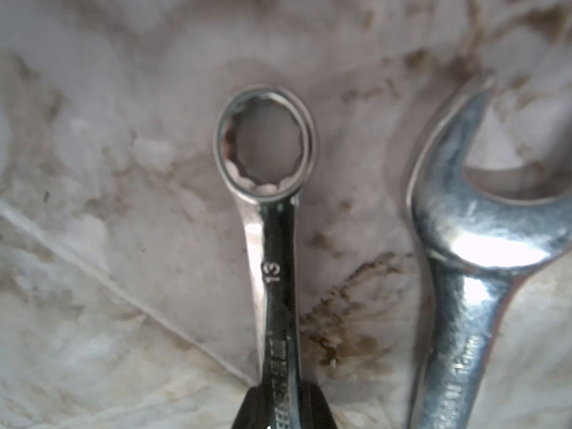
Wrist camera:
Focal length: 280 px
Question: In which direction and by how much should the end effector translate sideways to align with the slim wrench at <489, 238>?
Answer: 4.1 centimetres to the right or so.

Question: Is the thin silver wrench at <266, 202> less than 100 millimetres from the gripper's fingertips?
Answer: yes

